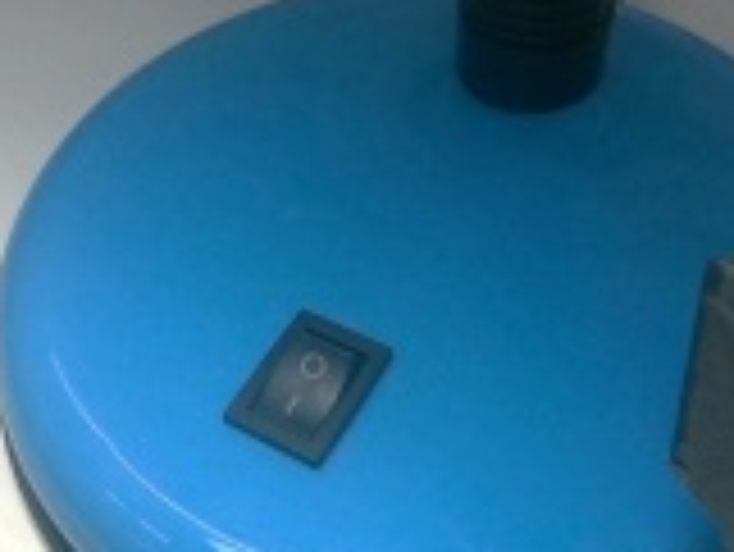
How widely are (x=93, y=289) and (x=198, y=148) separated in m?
0.032

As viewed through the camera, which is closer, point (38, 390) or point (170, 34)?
point (38, 390)

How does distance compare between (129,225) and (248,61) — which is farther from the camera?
(248,61)

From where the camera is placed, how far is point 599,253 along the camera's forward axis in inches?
5.95

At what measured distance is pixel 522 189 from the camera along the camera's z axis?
15.8 centimetres

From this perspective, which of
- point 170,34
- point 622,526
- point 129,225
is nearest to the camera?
point 622,526

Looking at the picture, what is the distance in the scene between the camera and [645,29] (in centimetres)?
18.0

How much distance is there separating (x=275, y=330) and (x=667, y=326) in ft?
0.177

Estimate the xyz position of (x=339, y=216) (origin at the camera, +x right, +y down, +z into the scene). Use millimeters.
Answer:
(-5, -9, 155)

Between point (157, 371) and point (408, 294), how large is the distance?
0.038 meters

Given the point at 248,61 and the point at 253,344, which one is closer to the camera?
the point at 253,344

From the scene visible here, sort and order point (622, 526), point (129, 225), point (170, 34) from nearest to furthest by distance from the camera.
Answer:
point (622, 526), point (129, 225), point (170, 34)

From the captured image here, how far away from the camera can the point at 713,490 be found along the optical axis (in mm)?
100

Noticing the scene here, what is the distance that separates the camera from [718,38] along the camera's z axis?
0.217m

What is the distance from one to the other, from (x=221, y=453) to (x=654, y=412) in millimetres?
57

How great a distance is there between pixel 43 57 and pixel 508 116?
0.362ft

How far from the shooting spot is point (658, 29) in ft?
0.593

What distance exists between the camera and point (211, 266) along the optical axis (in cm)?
14.9

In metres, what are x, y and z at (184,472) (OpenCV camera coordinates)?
(-0.024, 0.026, 0.129)

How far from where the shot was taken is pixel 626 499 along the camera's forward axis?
0.420 feet

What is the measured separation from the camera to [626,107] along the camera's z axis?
16.9 cm

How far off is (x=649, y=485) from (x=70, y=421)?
0.077m

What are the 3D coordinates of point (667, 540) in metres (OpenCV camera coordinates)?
(0.036, 0.032, 0.126)
